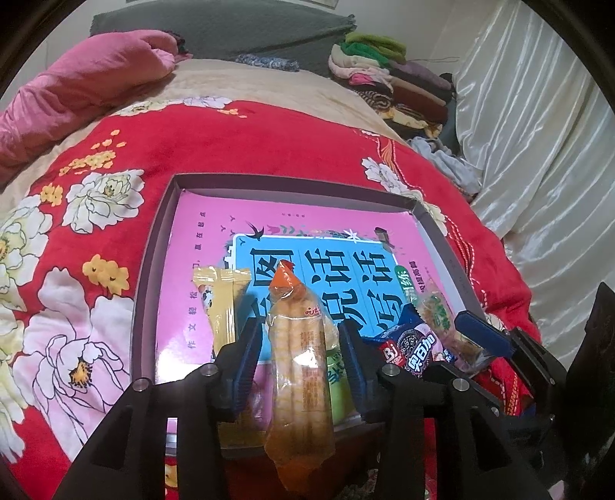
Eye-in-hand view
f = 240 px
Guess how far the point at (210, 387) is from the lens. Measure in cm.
6.8 cm
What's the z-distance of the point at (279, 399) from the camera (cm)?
8.3 cm
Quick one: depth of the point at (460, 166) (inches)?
43.3 in
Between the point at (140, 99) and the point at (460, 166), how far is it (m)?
1.553 m
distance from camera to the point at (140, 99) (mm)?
426 mm
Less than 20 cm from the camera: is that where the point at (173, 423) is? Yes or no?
Yes
